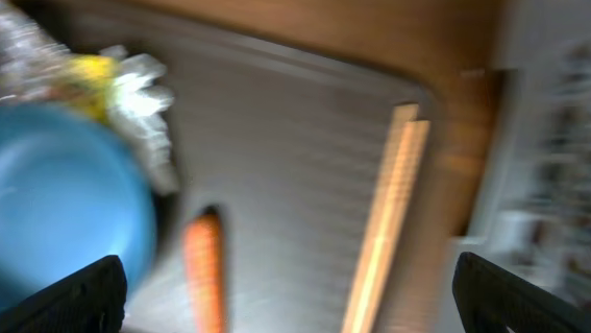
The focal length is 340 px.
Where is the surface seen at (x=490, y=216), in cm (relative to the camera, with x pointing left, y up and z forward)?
(-15.4, -4.0, 27.4)

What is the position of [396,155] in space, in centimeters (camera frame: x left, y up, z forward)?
(-8.9, 1.0, 30.2)

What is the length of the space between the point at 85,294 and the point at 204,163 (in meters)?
0.233

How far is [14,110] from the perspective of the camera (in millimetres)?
258

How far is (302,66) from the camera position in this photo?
0.982 feet

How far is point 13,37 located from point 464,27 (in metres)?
0.395

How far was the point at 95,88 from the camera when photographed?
0.907 ft

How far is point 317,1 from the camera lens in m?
0.300

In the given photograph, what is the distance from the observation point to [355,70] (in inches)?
11.75

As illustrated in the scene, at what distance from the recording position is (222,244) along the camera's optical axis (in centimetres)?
30.6

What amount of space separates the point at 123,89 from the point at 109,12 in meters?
0.089

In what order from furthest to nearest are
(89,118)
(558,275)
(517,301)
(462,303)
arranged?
(558,275) > (89,118) > (462,303) > (517,301)

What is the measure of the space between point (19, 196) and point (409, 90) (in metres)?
0.369

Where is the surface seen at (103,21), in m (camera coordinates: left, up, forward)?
(0.175, 0.132, 0.297)

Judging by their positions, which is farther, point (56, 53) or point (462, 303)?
point (56, 53)

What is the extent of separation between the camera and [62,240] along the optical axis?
0.306m

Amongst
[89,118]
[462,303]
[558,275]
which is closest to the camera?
[462,303]

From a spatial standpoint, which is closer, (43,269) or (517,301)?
(517,301)

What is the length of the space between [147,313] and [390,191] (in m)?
0.251

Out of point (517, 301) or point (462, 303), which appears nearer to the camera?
point (517, 301)

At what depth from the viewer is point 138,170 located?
27.3 centimetres

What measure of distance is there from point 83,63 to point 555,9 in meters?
0.378

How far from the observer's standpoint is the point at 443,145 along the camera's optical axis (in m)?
0.307
